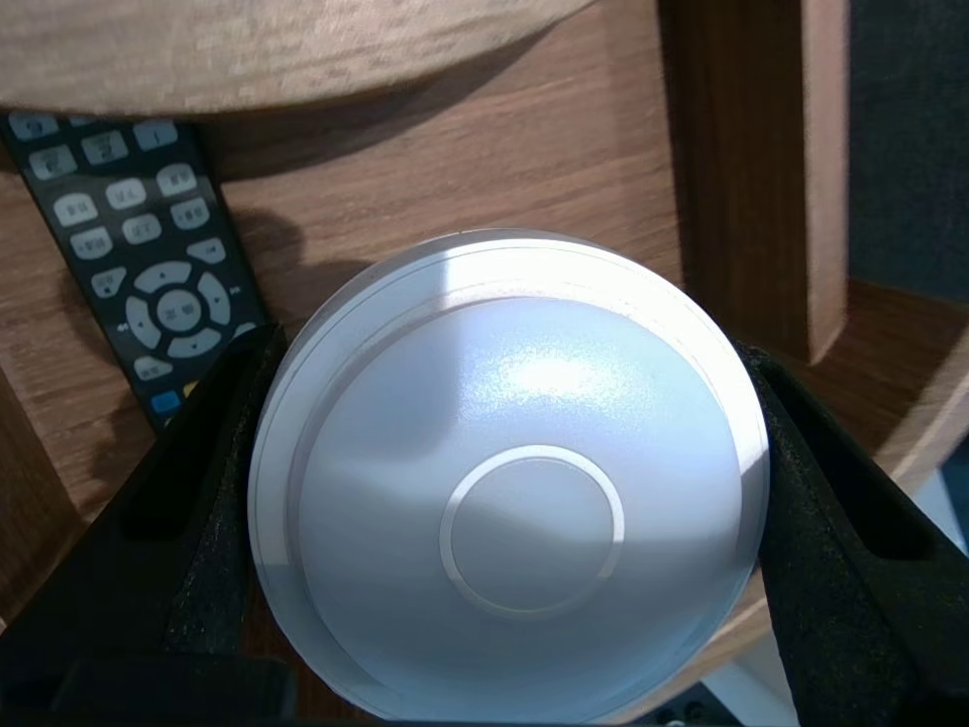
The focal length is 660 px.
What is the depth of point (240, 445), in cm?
9.1
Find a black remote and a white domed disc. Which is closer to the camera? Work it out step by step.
Black remote: pixel (136, 253), depth ≈ 19.5 cm
White domed disc: pixel (510, 476), depth ≈ 8.6 cm
Comparison: 8.6 < 19.5
Closer to the camera: white domed disc
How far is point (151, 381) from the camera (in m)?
0.209
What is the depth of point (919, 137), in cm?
41.9
